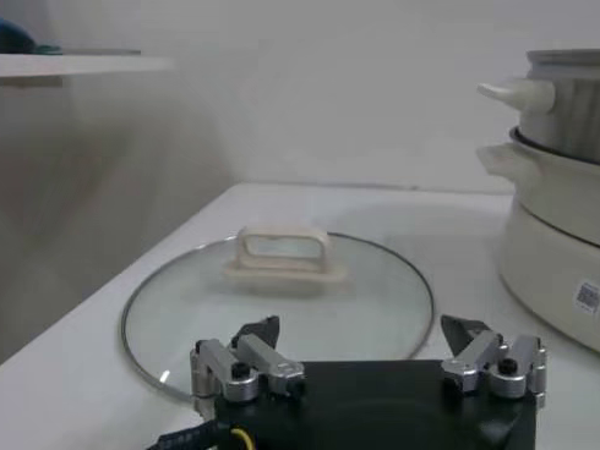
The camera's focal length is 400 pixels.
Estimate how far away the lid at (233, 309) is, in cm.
37.2
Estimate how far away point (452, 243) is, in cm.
50.5
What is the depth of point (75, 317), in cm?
35.3
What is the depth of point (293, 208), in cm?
61.3
